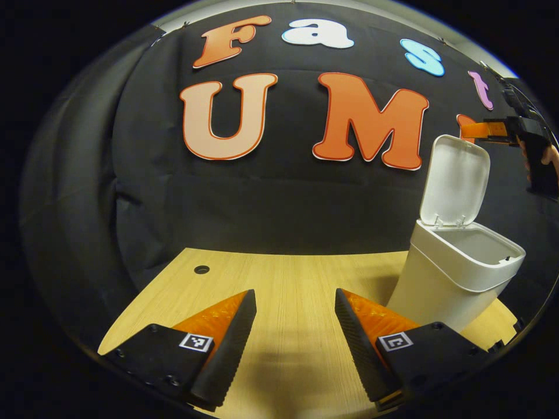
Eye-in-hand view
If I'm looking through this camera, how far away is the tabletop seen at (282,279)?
Estimated at 54.5 cm.
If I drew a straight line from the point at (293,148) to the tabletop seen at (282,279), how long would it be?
About 44.1 cm, straight-line.
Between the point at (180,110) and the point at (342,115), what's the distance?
It's about 47.4 cm.
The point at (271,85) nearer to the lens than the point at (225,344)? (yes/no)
No.
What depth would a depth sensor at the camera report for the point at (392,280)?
48.7 cm.
